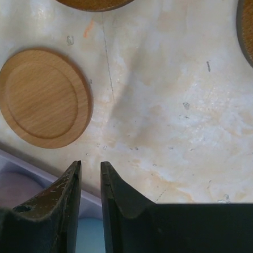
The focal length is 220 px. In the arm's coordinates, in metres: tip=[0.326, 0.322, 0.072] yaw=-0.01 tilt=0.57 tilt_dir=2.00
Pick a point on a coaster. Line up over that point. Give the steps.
Coaster: at (44, 98)
Spot straight below the gripper: (107, 134)
Offset right in the image ~ -0.054 m
Offset up in the image ~ 0.030 m
Image right, in the arm's axes = (cos(yaw), sin(yaw)) = (cos(-0.01), sin(-0.01)) = (1.000, -0.010)
Image up, in the arm's axes = (-sin(yaw), cos(yaw)) = (0.010, 1.000)
Move = offset right * image right + offset up * image up = -0.054 * (1.000, -0.010) + 0.030 * (0.010, 1.000) = (-0.054, 0.031) m
New position = tip + move = (0.326, 0.322) + (-0.054, 0.031) = (0.272, 0.353) m
Distance to move = sqrt((-0.054)**2 + 0.031**2) = 0.062 m
Already lined up (within 0.02 m)? 0.062 >= 0.02, so no
